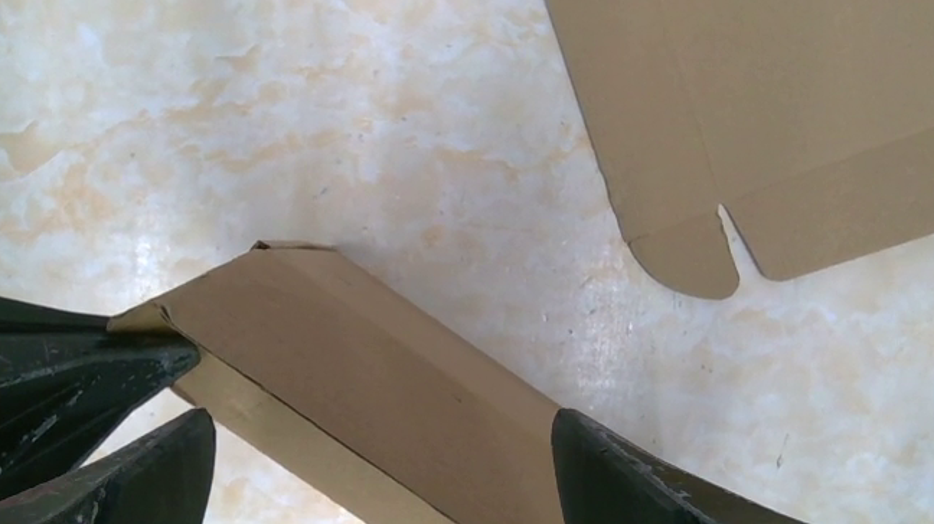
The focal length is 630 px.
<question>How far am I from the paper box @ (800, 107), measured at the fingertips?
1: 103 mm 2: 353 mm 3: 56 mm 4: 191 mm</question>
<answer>2</answer>
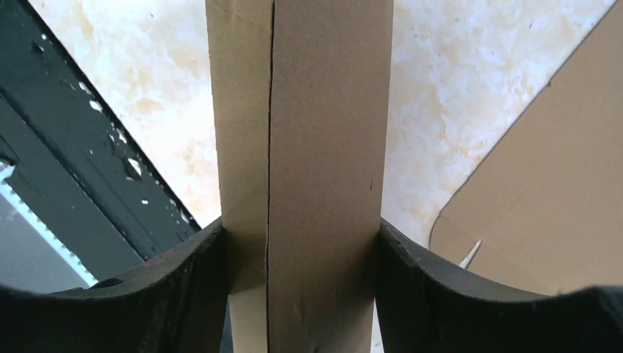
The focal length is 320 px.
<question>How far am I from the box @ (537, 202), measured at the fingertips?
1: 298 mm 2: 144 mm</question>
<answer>1</answer>
